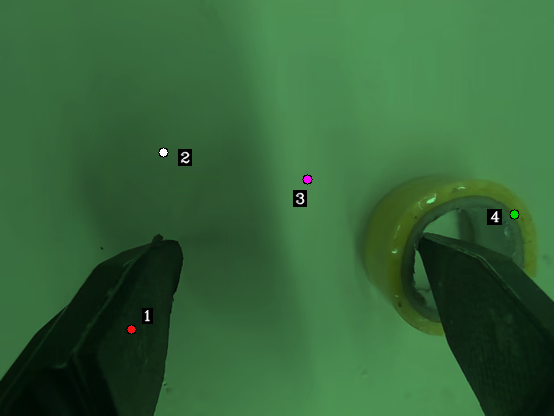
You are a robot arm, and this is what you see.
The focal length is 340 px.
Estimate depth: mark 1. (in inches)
2.5 inches
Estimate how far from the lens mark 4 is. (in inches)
3.8 inches
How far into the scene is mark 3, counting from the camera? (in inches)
4.1 inches
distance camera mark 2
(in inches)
3.9 inches
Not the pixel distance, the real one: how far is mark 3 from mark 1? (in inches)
2.5 inches
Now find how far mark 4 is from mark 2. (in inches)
4.1 inches
